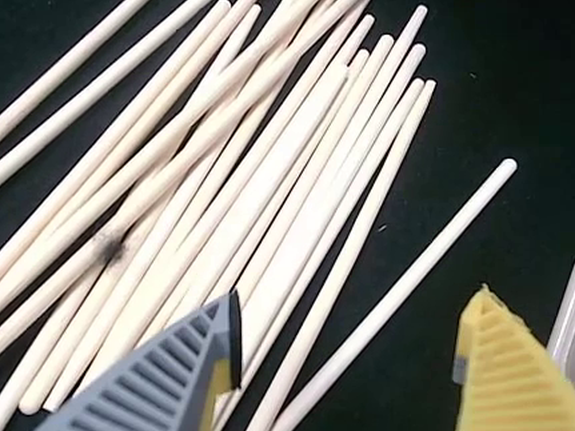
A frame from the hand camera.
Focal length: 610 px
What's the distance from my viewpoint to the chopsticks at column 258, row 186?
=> approximately 20.4 cm
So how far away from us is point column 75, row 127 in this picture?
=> approximately 20.1 cm
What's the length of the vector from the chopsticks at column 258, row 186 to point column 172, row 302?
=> approximately 4.8 cm
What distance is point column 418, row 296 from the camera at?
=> approximately 20.6 cm
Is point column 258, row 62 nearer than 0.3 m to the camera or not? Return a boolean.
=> true
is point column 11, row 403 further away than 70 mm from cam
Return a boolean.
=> true
